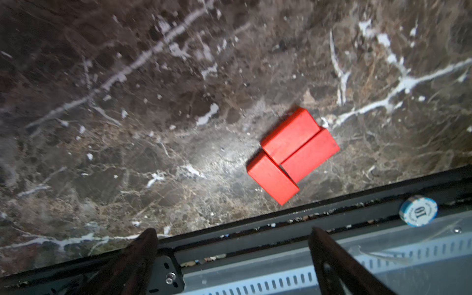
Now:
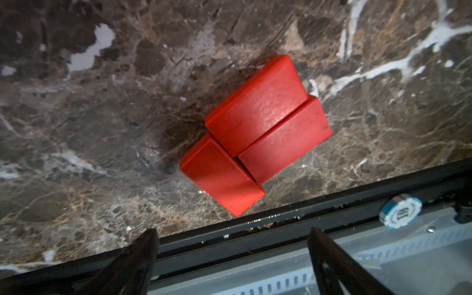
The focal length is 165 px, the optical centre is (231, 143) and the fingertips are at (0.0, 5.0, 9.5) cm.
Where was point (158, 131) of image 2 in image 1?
[234, 152]
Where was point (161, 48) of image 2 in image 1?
[239, 110]
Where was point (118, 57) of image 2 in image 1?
[219, 116]
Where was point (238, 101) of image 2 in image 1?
[279, 133]
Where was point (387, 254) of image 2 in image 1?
[418, 254]
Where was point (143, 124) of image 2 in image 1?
[227, 148]
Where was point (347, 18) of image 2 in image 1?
[339, 83]
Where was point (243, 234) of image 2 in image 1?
[286, 224]
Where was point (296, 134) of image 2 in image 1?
[315, 150]
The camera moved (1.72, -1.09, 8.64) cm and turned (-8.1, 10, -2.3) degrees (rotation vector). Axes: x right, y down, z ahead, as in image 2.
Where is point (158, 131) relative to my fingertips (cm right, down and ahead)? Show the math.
Match in image 1: (234, 152)
Lens distortion: small
With the camera's turn undone = (234, 152) rotated by (8.1, -10, 2.3) degrees = (205, 128)
Shift in x = 205 − 158 = 47 px
Pixels from centre = 205 − 231 = -26 px
Depth = (focal length × move right − pixels from centre × move ahead) ÷ shift = (165 × 1.72 − (-26) × 8.64) ÷ 47 = (283.8 − (-224.64)) ÷ 47 = 508.44 ÷ 47 = 10.8 cm
Right of the camera = (x − centre x) × depth ÷ focal length = (158 − 231) × 10.8 ÷ 165 = -4.8 cm
Down from the camera = (y − centre y) × depth ÷ focal length = (131 − 143) × 10.8 ÷ 165 = -0.8 cm
From the fingertips = (right, down, depth) − fingertips = (-4.8, -0.8, 10.8) − (0.0, 5.0, 9.5) = (-4.8, -5.8, 1.3) cm
If I closed now, would that point be between the fingertips? no
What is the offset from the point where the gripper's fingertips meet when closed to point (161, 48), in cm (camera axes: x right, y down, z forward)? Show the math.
Match in image 1: (239, 110)
Lens distortion: small
With the camera's turn undone = (239, 110) rotated by (8.1, -10, 2.3) degrees = (212, 84)
Shift in x = 212 − 161 = 51 px
Pixels from centre = 212 − 231 = -19 px
Depth = (focal length × move right − pixels from centre × move ahead) ÷ shift = (165 × 1.72 − (-19) × 8.64) ÷ 51 = (283.8 − (-164.16)) ÷ 51 = 447.96 ÷ 51 = 8.8 cm
Right of the camera ≈ -3.7 cm
Down from the camera ≈ -4.7 cm
From the fingertips = (right, down, depth) − fingertips = (-3.7, -4.7, 8.8) − (0.0, 5.0, 9.5) = (-3.7, -9.7, -0.7) cm
If I closed now, would that point be between the fingertips? no
